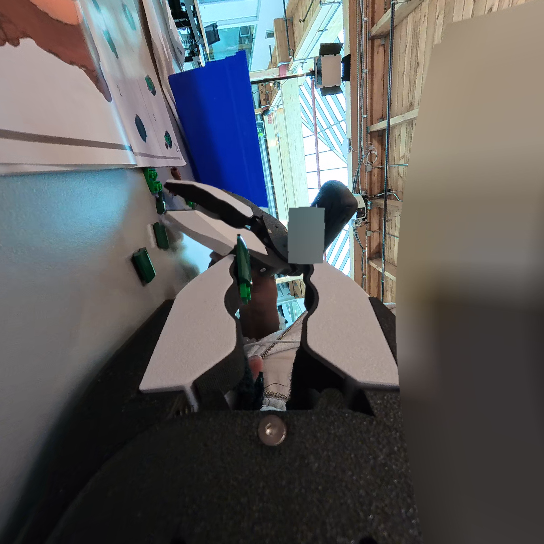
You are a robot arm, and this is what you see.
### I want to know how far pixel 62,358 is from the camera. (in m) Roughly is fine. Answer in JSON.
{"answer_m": 0.07}

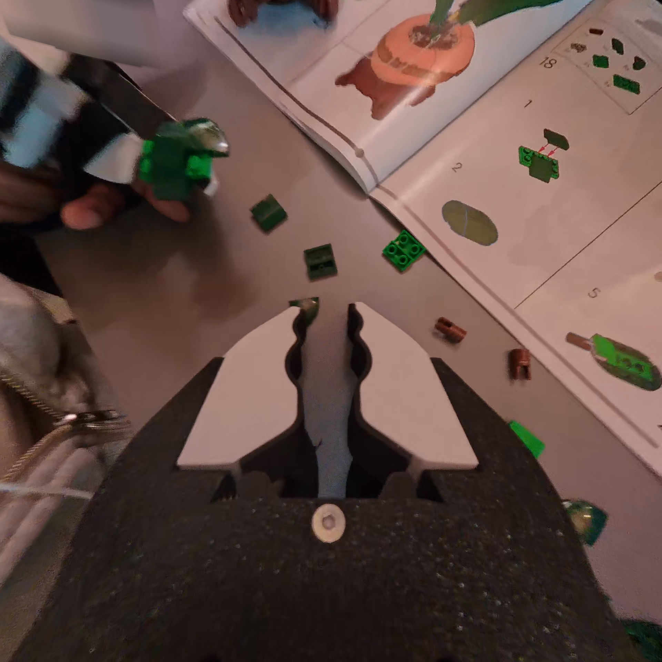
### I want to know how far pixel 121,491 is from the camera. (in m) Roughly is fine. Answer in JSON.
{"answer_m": 0.06}

